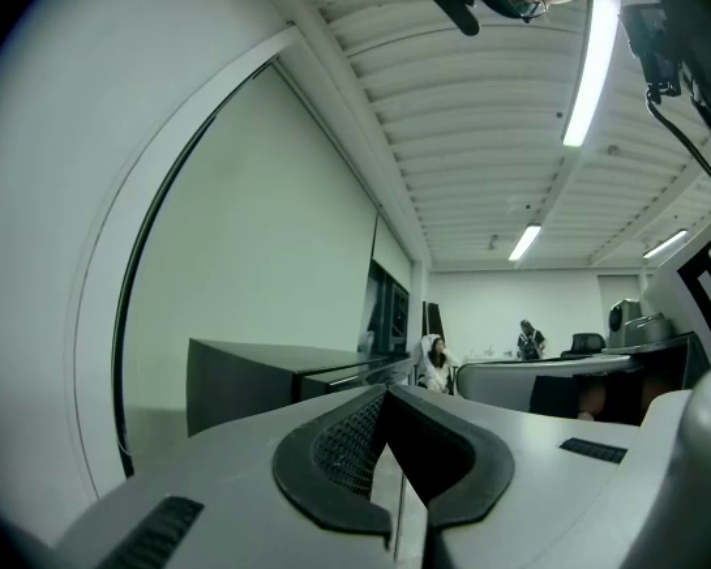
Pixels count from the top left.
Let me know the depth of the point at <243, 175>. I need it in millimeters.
Roughly 838 mm from the viewpoint.
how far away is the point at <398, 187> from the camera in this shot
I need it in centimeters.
About 220.0 cm.
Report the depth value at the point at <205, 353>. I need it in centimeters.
It's roughly 32.7 cm from the lens.
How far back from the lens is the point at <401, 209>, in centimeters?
Looks like 235.4 cm.
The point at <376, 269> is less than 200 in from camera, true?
Yes
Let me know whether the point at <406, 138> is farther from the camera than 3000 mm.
No
